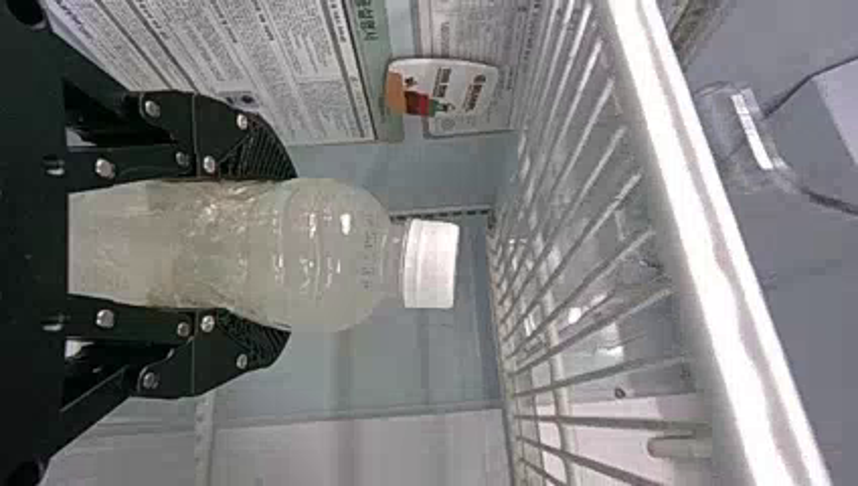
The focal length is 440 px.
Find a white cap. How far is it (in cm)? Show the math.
Location: (434, 237)
Edge pixels: (426, 306), (433, 221)
Apparent span = sqrt((433 - 426)**2 + (306 - 221)**2) = 85 px
Real span ~ 2.9 cm
Distance from the camera = focal length * real span / apparent span = 440 * 2.9 / 85 = 15.0 cm
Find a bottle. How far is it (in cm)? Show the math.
Location: (288, 252)
Edge pixels: (114, 226), (454, 275)
Apparent span = sqrt((454 - 114)**2 + (275 - 226)**2) = 344 px
Real span ~ 10.4 cm
Distance from the camera = focal length * real span / apparent span = 440 * 10.4 / 344 = 13.3 cm
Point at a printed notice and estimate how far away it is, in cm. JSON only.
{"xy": [258, 53], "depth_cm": 24.3}
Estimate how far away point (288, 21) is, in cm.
22.5
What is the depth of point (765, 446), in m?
0.078
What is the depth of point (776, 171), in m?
0.116
